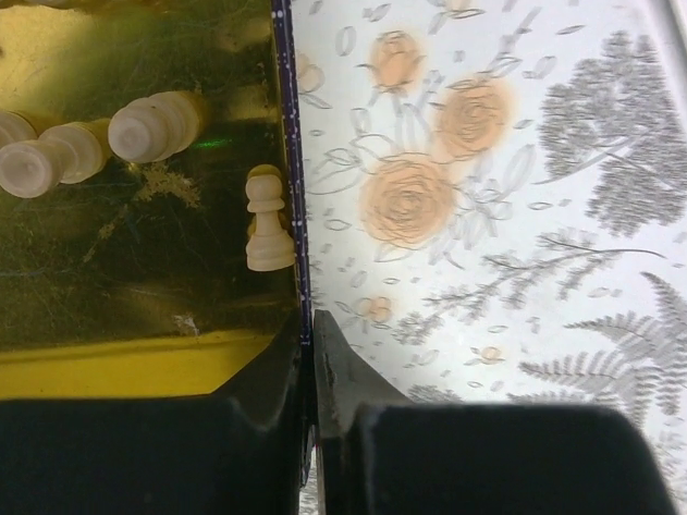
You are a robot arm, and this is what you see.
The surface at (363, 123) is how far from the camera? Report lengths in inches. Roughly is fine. 7 inches.
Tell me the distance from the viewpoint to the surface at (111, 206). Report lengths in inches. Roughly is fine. 7 inches.
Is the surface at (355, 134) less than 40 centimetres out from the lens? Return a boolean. True
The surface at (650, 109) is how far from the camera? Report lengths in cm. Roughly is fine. 20 centimetres.
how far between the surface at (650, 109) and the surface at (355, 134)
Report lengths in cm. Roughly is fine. 12 centimetres.
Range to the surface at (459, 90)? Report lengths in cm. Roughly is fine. 19 centimetres.
